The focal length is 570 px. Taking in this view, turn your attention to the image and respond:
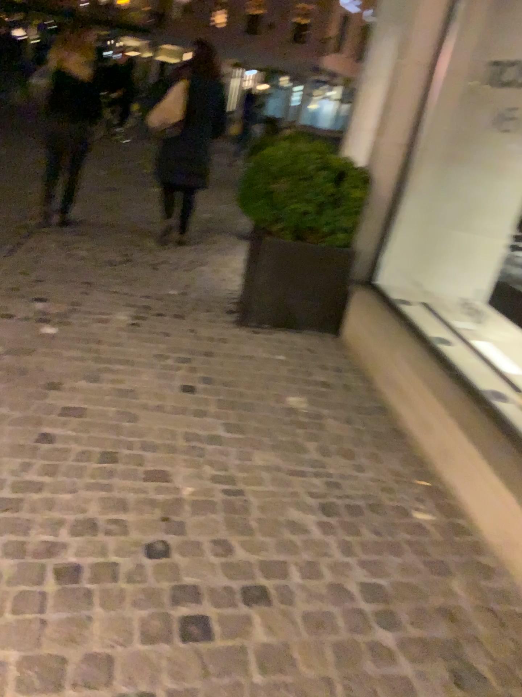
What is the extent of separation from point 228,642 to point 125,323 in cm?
215

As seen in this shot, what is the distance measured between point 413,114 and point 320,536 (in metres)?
2.74

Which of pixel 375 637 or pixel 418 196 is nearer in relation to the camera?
pixel 375 637

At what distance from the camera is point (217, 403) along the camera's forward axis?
2.64 metres

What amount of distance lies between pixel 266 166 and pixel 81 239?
210cm

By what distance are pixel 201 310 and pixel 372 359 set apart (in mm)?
1193

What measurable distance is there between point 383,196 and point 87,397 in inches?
90.9

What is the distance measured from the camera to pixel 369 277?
394 cm

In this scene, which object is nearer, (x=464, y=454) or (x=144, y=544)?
(x=144, y=544)

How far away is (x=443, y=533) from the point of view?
6.68 feet

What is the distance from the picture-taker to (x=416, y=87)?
3.47 m

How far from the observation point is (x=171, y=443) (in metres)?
2.25

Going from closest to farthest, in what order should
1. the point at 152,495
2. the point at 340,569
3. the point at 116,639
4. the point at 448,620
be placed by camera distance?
the point at 116,639, the point at 448,620, the point at 340,569, the point at 152,495

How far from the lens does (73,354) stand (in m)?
2.81

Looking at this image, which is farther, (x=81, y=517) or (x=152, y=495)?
(x=152, y=495)

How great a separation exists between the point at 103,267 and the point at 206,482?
262 centimetres

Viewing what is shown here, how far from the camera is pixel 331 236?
347 cm

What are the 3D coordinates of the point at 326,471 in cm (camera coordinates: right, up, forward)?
(26, -52, 228)

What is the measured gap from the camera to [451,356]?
9.77 ft

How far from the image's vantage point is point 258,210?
3535mm

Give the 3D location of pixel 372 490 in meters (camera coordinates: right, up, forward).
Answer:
(0.43, -0.58, 2.21)

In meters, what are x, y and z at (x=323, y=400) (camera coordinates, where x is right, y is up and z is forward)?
(0.32, -0.30, 2.88)

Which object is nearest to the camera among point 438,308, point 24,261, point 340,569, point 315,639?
point 315,639
